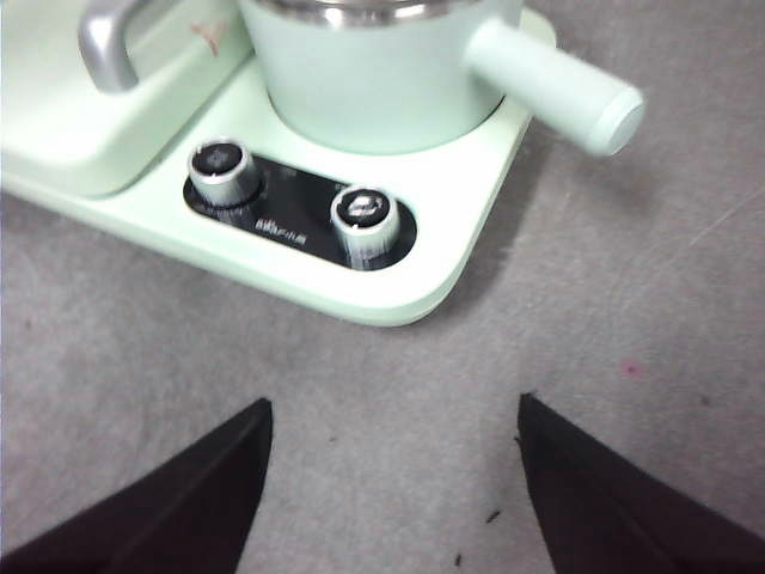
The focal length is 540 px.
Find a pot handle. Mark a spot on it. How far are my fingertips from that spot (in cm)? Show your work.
Where the fingertips would meet: pixel (396, 414), depth ≈ 12.3 cm
Pot handle: pixel (577, 98), depth ≈ 23.2 cm
Forward = object depth - fingertip depth = 23.2 - 12.3 = 10.9 cm
Right of the fingertips ≈ 7.8 cm
Down from the fingertips ≈ -10.9 cm
Total distance = √(forward² + right² + down²) = √(10.9² + 7.8² + (-10.9)²) = 17.3 cm
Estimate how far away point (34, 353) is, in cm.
31.6
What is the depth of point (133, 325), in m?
0.322
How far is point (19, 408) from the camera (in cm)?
29.8
